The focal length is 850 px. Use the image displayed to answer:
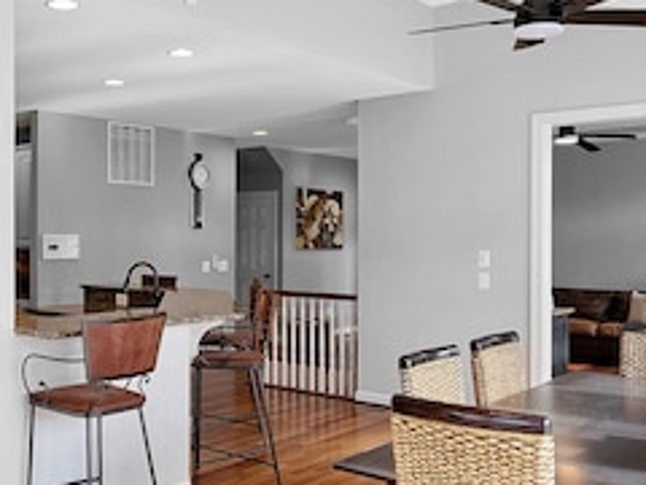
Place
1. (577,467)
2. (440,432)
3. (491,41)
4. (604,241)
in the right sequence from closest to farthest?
1. (440,432)
2. (577,467)
3. (491,41)
4. (604,241)

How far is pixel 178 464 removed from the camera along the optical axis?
4390 millimetres

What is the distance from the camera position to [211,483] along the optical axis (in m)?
4.70

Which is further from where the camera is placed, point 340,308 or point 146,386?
point 340,308

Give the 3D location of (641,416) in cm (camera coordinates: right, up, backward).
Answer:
(116, -64, -338)

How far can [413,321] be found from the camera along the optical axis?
6637 mm

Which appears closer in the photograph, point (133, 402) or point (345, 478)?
point (133, 402)

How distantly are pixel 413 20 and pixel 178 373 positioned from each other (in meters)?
3.35

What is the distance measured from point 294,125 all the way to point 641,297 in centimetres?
386

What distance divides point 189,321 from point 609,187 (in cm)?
758

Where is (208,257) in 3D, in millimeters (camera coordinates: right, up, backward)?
(-1199, -147, -8642)

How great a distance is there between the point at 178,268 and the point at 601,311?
15.7 feet

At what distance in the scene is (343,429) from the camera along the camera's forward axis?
6008 millimetres

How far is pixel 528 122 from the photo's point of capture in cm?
618

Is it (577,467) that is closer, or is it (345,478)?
(577,467)

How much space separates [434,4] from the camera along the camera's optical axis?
6.50 meters

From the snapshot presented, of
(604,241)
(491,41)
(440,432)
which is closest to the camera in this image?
(440,432)

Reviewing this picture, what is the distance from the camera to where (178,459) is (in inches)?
173

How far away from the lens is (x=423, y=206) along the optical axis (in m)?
6.63

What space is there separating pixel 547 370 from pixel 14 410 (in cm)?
400

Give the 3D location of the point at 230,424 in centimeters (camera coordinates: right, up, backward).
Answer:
(-70, -132, -621)

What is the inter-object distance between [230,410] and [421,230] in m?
2.02

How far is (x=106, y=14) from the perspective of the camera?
4.06 meters
